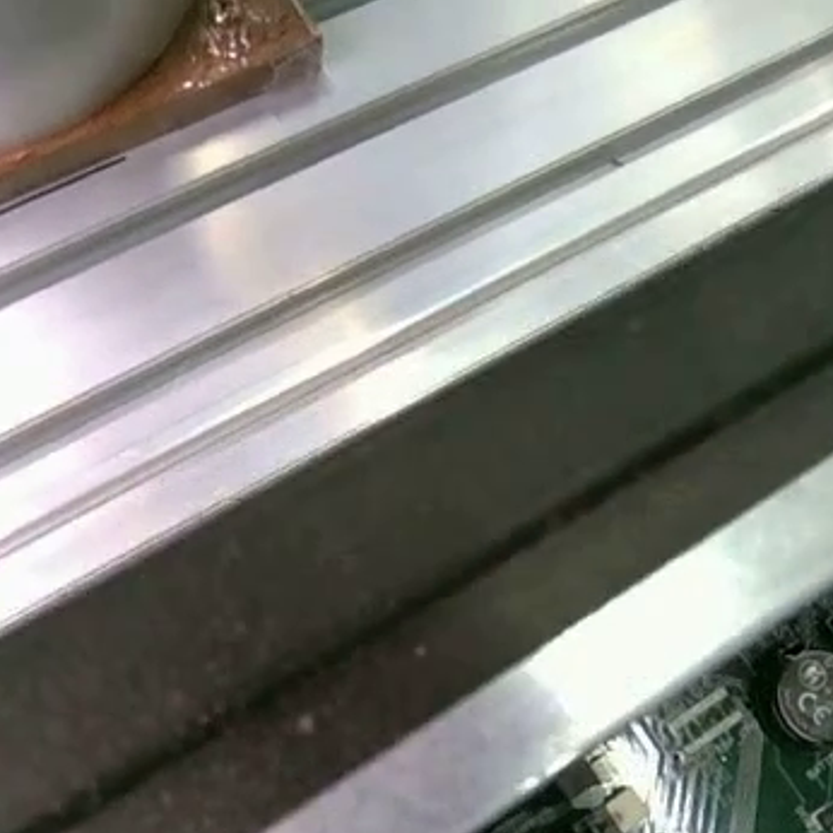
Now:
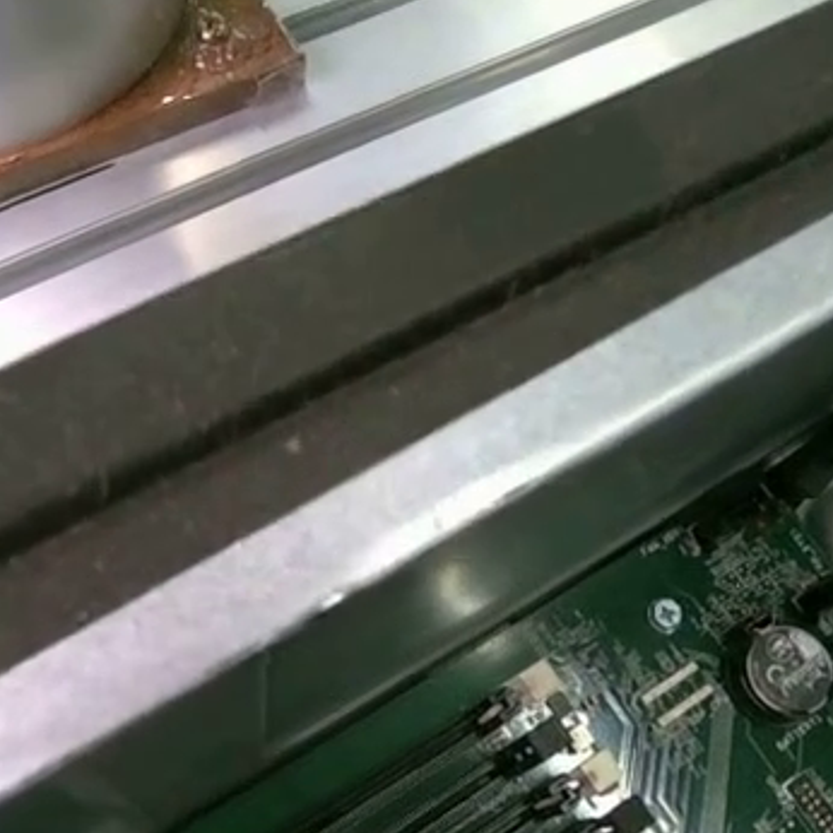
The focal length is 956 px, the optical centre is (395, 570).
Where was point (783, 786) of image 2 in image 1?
[813, 815]
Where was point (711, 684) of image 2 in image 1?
[740, 711]
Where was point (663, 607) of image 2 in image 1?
hidden
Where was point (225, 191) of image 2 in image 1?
[244, 182]
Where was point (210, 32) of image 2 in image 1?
[223, 14]
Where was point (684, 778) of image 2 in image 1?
[711, 808]
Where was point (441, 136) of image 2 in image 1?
[465, 121]
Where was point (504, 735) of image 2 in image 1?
hidden
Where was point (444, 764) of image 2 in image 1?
hidden
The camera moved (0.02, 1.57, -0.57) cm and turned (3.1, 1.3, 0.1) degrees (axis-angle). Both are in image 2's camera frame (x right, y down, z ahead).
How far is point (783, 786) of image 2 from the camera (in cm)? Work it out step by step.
Same point in image 1: (813, 815)
Lens distortion: small
With the camera's turn undone = (813, 815) rotated by (-3.1, -1.3, -0.1) degrees = (794, 868)
Shift in y = 868 - 786 = 82 px
Pixels from centre = 868 - 570 = 298 px
Depth = (focal length * move down - pixels from centre * move ahead) / shift = (956 * 1.57 - 298 * (-0.57)) / 82 = (1500.92 - (-169.86)) / 82 = 1670.78 / 82 = 20.4 cm
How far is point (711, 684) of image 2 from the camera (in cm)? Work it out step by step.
Same point in image 1: (740, 711)
Lens distortion: small
With the camera's turn undone = (740, 711) rotated by (-3.1, -1.3, -0.1) degrees = (719, 762)
Shift in y = 762 - 684 = 78 px
Pixels from centre = 762 - 570 = 192 px
Depth = (focal length * move down - pixels from centre * move ahead) / shift = (956 * 1.57 - 192 * (-0.57)) / 78 = (1500.92 - (-109.44)) / 78 = 1610.36 / 78 = 20.6 cm
